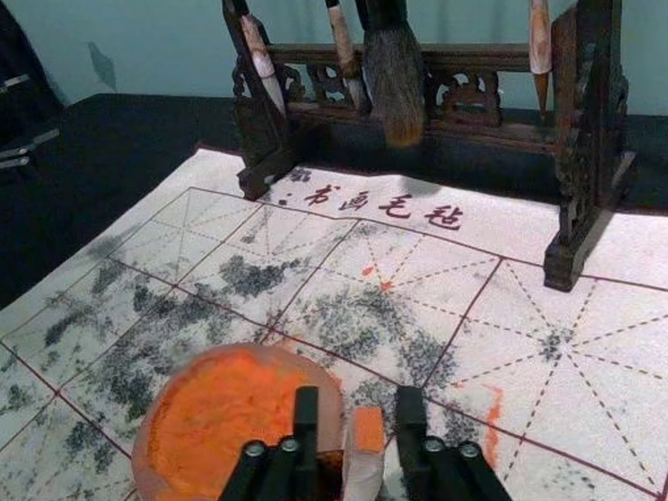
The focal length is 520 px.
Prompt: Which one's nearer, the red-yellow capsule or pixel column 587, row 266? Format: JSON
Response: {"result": null}

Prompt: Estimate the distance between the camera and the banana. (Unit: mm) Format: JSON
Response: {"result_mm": null}

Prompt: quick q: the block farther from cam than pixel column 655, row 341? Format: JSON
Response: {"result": false}

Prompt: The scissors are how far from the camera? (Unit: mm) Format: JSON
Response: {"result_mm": null}

